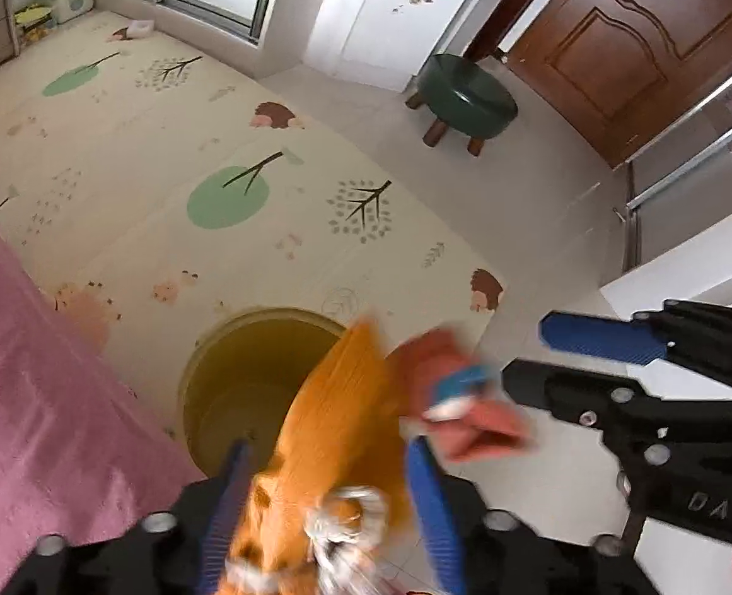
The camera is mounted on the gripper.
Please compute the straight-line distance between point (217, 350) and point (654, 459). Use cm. My estimate is 47.3 centimetres.
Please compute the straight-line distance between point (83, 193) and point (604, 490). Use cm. My estimate is 169.4 centimetres.
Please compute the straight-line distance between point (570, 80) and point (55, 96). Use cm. My estimate is 235.2 centimetres.
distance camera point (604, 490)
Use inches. Its depth is about 38.5 inches.
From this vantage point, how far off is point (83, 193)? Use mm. 699 millimetres.
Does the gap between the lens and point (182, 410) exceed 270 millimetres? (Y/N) Y
